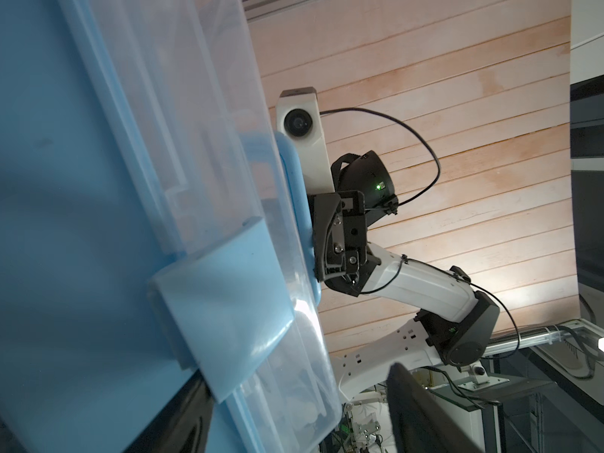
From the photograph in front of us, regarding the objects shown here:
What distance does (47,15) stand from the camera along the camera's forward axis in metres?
0.064

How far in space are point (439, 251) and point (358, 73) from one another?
1.771 ft

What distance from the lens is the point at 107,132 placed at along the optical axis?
0.072m

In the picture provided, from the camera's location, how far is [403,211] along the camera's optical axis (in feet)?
2.508

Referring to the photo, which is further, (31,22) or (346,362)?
(346,362)

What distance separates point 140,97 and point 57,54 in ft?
0.062

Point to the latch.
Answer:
[227, 305]

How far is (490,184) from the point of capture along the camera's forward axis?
29.64 inches

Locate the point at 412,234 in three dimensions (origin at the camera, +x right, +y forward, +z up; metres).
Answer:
(0.334, 0.776, -0.024)

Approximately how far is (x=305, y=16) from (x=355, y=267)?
0.680 m

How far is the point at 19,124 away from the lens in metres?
0.064

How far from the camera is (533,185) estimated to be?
753 mm

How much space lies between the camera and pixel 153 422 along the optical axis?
6.6 cm

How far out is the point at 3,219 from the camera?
2.59 inches

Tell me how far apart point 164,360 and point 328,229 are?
133mm

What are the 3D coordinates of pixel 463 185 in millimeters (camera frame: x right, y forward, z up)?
(472, 753, 112)

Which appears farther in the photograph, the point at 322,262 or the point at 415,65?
the point at 415,65

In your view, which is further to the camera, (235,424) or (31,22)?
(235,424)
